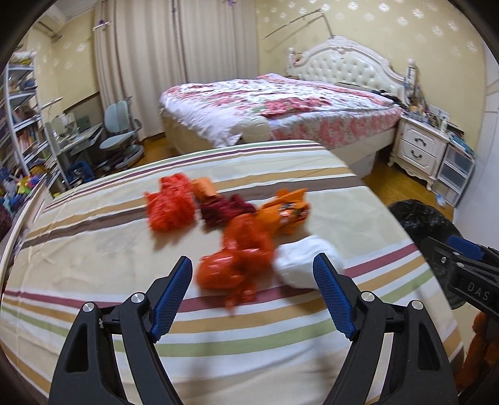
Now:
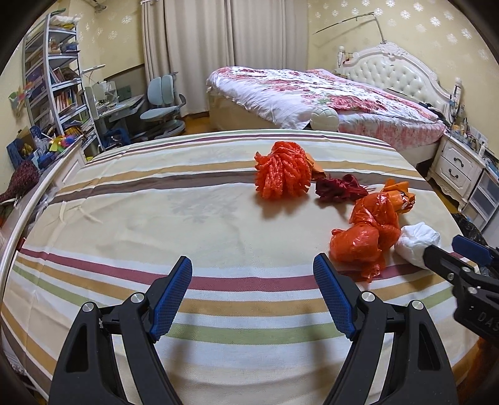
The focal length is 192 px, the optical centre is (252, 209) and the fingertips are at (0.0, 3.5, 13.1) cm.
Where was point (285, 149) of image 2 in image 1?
[168, 183]
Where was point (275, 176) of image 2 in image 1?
[157, 212]
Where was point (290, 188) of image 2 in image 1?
[173, 220]
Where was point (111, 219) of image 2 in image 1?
[60, 260]
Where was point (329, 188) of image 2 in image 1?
[211, 212]
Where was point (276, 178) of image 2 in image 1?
[157, 213]
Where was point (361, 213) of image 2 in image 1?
[227, 238]
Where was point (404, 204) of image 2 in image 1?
[282, 220]
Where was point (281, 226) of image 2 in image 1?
[166, 255]
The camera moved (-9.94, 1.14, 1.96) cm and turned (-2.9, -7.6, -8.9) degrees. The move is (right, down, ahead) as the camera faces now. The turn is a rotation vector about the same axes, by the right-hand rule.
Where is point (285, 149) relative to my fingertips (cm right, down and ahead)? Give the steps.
Same point in image 1: (168, 183)
Lens distortion: too large to triangulate
Depth ≈ 19.4 cm
Right of the camera ≈ 3.5 cm
Down from the camera ≈ -6.4 cm
Offset = (right, down, depth) - fingertips = (3.5, -6.4, 19.4) - (0.0, 3.5, 13.1) = (3.5, -9.9, 6.3) cm
Is that point where the fingertips would close? no
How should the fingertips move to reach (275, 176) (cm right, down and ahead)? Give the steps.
Same point in image 1: (157, 212)
Lens distortion: too large to triangulate
Depth ≈ 18.5 cm
Right of the camera = (x - centre x) · depth / focal length = (275 - 252) · 18.5 / 192 = 2.2 cm
Down from the camera = (y - centre y) · depth / focal length = (176 - 209) · 18.5 / 192 = -3.2 cm
Offset = (right, down, depth) - fingertips = (2.2, -3.2, 18.5) - (0.0, 3.5, 13.1) = (2.2, -6.7, 5.4) cm
Is that point where the fingertips would close? no
